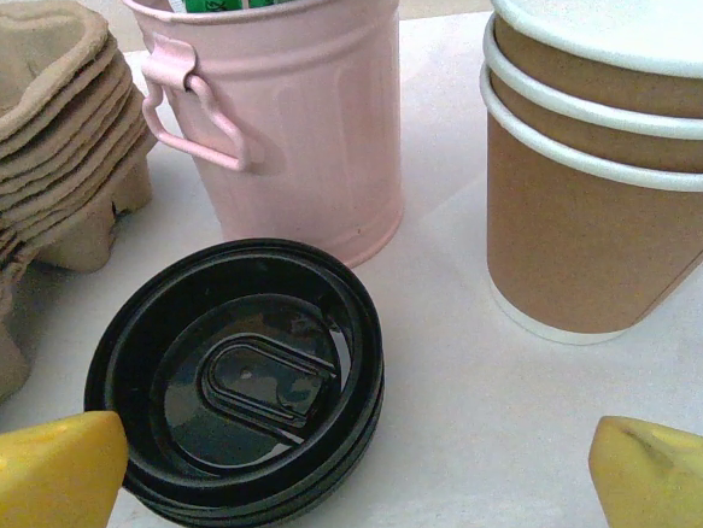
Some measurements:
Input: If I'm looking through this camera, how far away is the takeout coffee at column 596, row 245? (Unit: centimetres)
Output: 13.0 centimetres
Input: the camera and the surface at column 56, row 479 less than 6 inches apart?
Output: yes
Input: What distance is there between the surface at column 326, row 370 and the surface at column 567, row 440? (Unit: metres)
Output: 0.084 metres
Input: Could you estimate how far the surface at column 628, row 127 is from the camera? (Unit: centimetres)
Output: 9.8 centimetres
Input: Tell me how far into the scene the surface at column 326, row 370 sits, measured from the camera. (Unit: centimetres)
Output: 15.5 centimetres
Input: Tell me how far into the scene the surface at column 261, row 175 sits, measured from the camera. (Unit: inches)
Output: 6.5 inches
